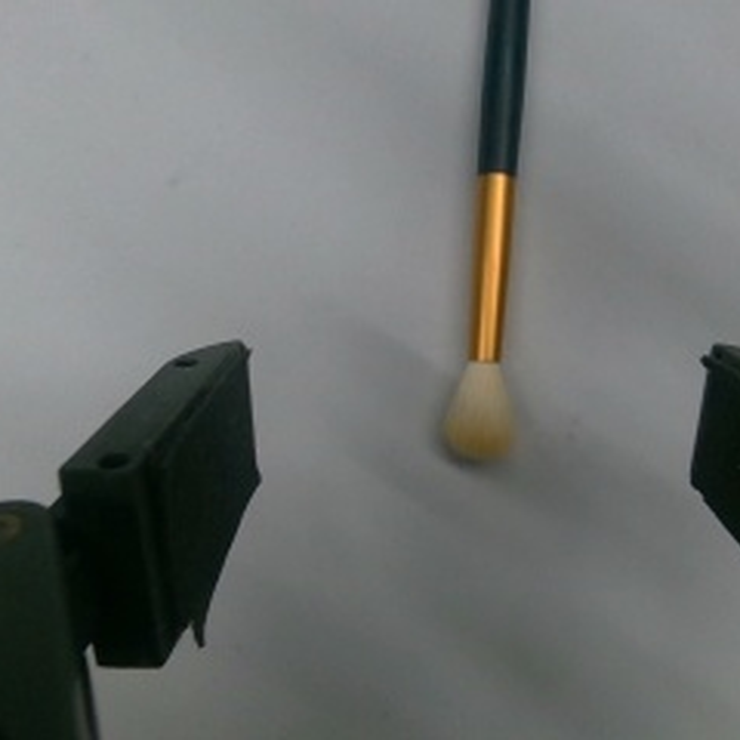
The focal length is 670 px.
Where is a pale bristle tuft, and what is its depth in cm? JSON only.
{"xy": [479, 420], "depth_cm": 12.8}
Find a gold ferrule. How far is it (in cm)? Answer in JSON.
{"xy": [491, 238], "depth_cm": 12.7}
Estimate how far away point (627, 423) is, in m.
0.138
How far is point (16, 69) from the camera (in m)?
0.129
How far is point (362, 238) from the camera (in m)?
0.133
